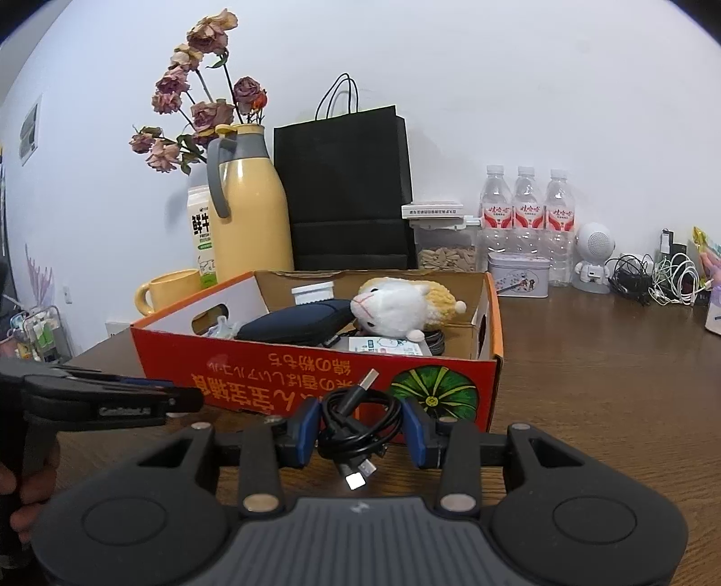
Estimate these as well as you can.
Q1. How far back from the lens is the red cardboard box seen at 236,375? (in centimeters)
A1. 24.0

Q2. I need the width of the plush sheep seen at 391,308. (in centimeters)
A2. 4.7

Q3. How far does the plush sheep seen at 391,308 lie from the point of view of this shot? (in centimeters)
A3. 26.3

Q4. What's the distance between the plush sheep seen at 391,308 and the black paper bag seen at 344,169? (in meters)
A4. 0.393

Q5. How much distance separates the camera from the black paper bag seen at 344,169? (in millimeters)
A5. 550

